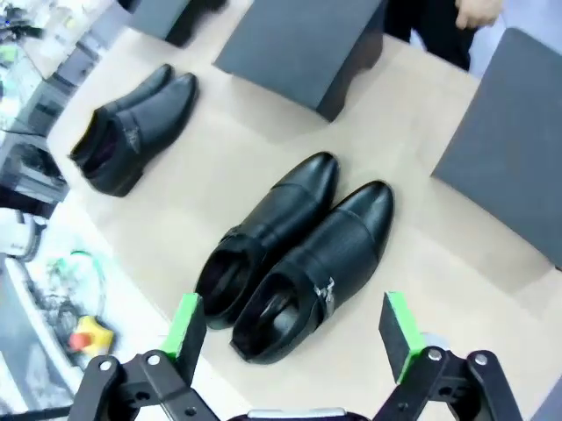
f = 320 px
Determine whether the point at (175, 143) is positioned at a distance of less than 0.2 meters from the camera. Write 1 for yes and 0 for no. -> 0
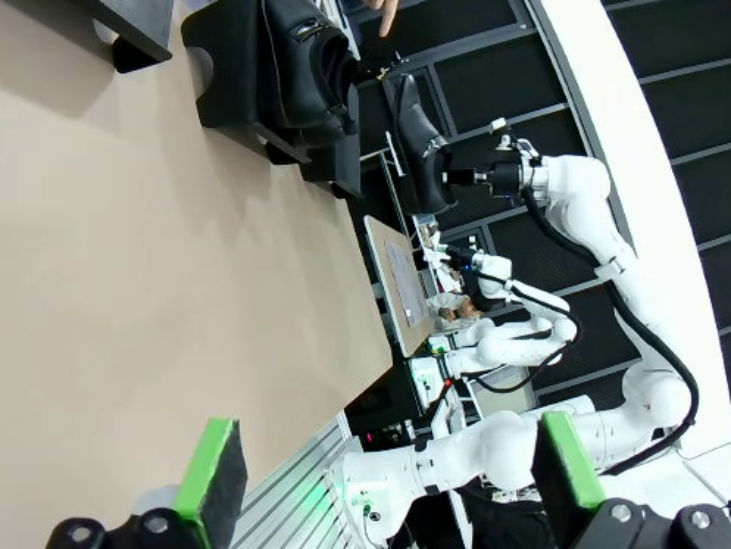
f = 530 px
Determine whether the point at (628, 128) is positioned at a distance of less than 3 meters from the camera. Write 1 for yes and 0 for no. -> 0
